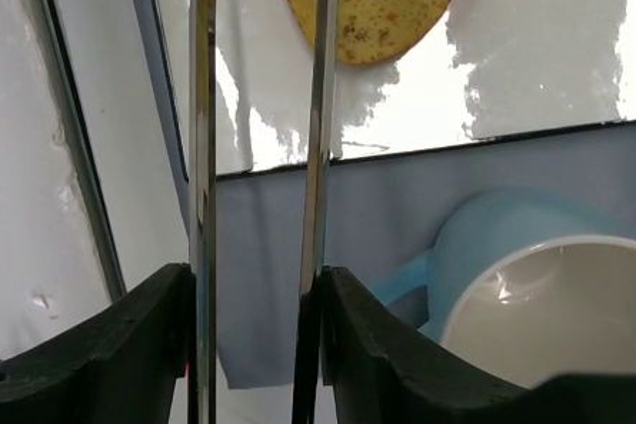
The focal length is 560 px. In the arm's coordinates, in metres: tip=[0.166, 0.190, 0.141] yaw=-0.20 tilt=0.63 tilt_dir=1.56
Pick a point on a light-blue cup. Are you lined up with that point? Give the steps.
Light-blue cup: pixel (519, 273)
Spot straight below the gripper: (301, 181)
Error right in the picture ≈ 0.103 m
Error up in the picture ≈ -0.041 m
Picture right, in the arm's axes = (cos(yaw), sin(yaw)) = (cos(-0.20), sin(-0.20)) = (0.980, -0.199)
Picture up, in the arm's axes = (-sin(yaw), cos(yaw)) = (0.199, 0.980)
Move = error right * picture right + error up * picture up = 0.103 * (0.980, -0.199) + (-0.041) * (0.199, 0.980) = (0.093, -0.061) m
Target = tip + move = (0.166, 0.190) + (0.093, -0.061) = (0.259, 0.129) m
Distance to move = sqrt(0.093^2 + (-0.061)^2) = 0.111 m
Lined up (within 0.02 m)? 0.111 >= 0.02, so no
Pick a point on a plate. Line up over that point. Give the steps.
Plate: pixel (565, 32)
Spot straight below the gripper: (301, 181)
Error right in the picture ≈ 0.107 m
Error up in the picture ≈ 0.068 m
Picture right, in the arm's axes = (cos(yaw), sin(yaw)) = (cos(-0.20), sin(-0.20)) = (0.980, -0.199)
Picture up, in the arm's axes = (-sin(yaw), cos(yaw)) = (0.199, 0.980)
Move = error right * picture right + error up * picture up = 0.107 * (0.980, -0.199) + 0.068 * (0.199, 0.980) = (0.118, 0.045) m
Target = tip + move = (0.166, 0.190) + (0.118, 0.045) = (0.284, 0.235) m
Distance to move = sqrt(0.118^2 + 0.045^2) = 0.126 m
Lined up before the move (within 0.02 m)? 0.126 >= 0.02, so no
